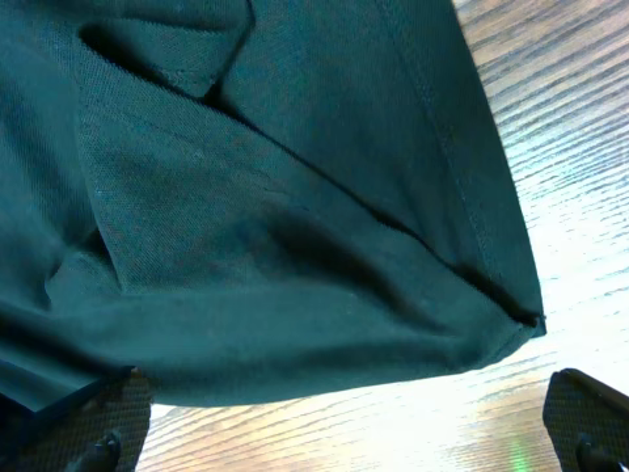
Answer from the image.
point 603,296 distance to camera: 17.4 cm
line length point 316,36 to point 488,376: 18.4 cm
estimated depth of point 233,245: 19.2 cm
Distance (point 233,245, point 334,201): 5.2 cm
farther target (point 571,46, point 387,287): Point 387,287
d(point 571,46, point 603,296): 10.8 cm
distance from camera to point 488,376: 21.7 cm
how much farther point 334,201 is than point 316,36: 3.2 cm
